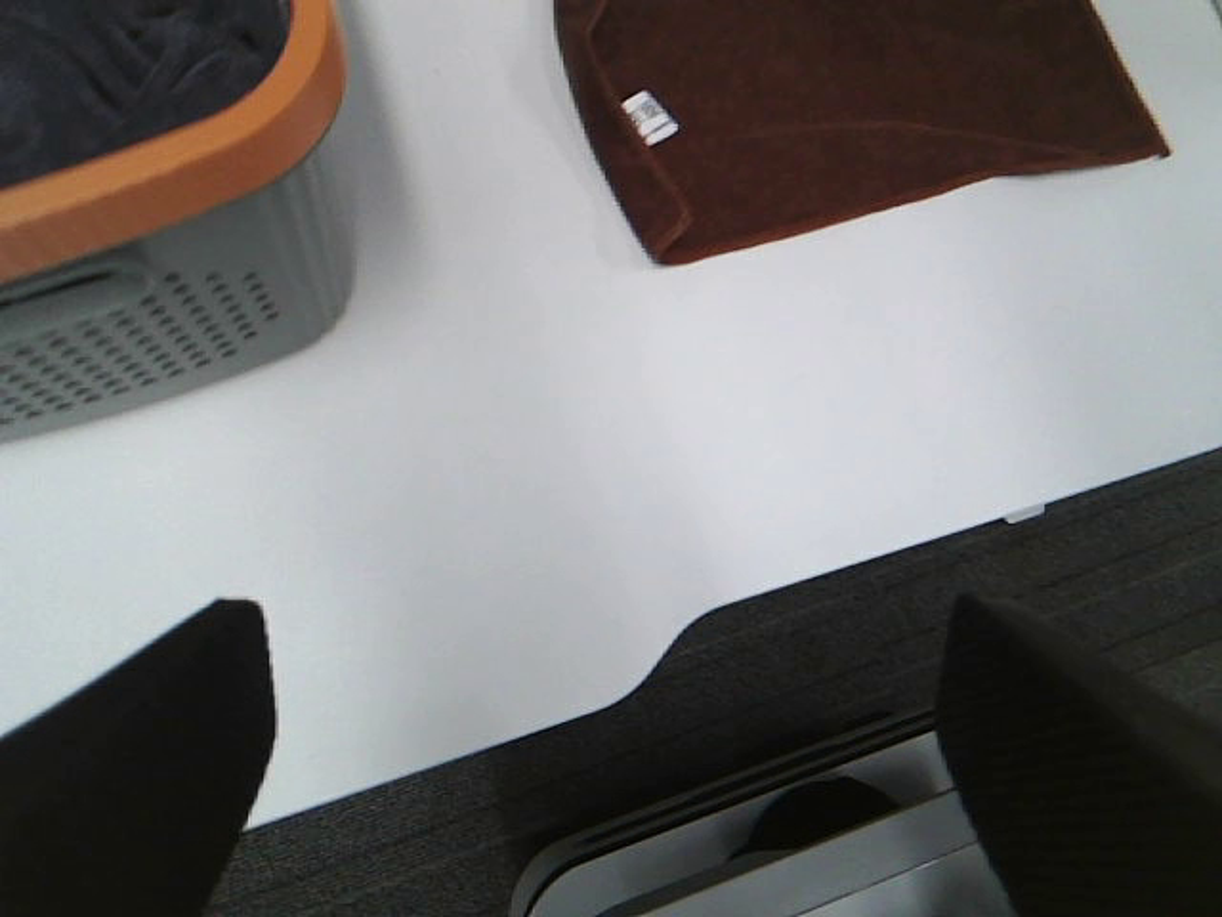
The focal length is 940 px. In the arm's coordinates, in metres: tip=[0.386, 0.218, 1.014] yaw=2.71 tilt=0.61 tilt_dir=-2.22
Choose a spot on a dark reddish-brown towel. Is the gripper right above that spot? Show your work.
Dark reddish-brown towel: pixel (825, 113)
Where the gripper would land: (489, 643)
Error right in the picture ≈ 0.164 m
Error up in the picture ≈ 0.270 m
Picture right, in the arm's axes = (cos(yaw), sin(yaw)) = (cos(2.71), sin(2.71)) = (-0.908, 0.418)
Picture up, in the arm's axes = (-sin(yaw), cos(yaw)) = (-0.418, -0.908)
Move = error right × picture right + error up × picture up = 0.164 × (-0.908, 0.418) + 0.270 × (-0.418, -0.908) = (-0.262, -0.177) m
Goal = tip + move = (0.386, 0.218) + (-0.262, -0.177) = (0.124, 0.041) m
Distance to move = √((-0.262)² + (-0.177)²) = 0.316 m
Lined up (within 0.02 m)? 0.316 ≥ 0.02, so no
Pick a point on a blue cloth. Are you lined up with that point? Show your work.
Blue cloth: pixel (100, 75)
Where the gripper would land: (489, 643)
Error right in the picture ≈ -0.149 m
Error up in the picture ≈ 0.197 m
Picture right, in the arm's axes = (cos(yaw), sin(yaw)) = (cos(2.71), sin(2.71)) = (-0.908, 0.418)
Picture up, in the arm's axes = (-sin(yaw), cos(yaw)) = (-0.418, -0.908)
Move = error right × picture right + error up × picture up = -0.149 × (-0.908, 0.418) + 0.197 × (-0.418, -0.908) = (0.053, -0.241) m
Goal = tip + move = (0.386, 0.218) + (0.053, -0.241) = (0.439, -0.023) m
Distance to move = √(0.053² + (-0.241)²) = 0.247 m
Lined up (within 0.02 m)? 0.247 ≥ 0.02, so no
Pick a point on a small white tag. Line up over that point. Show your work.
Small white tag: pixel (655, 125)
Where the gripper would land: (489, 643)
Error right in the picture ≈ 0.073 m
Error up in the picture ≈ 0.254 m
Picture right, in the arm's axes = (cos(yaw), sin(yaw)) = (cos(2.71), sin(2.71)) = (-0.908, 0.418)
Picture up, in the arm's axes = (-sin(yaw), cos(yaw)) = (-0.418, -0.908)
Move = error right × picture right + error up × picture up = 0.073 × (-0.908, 0.418) + 0.254 × (-0.418, -0.908) = (-0.172, -0.200) m
Goal = tip + move = (0.386, 0.218) + (-0.172, -0.200) = (0.214, 0.018) m
Distance to move = √((-0.172)² + (-0.200)²) = 0.264 m
Lined up before the move (within 0.02 m)? 0.264 ≥ 0.02, so no
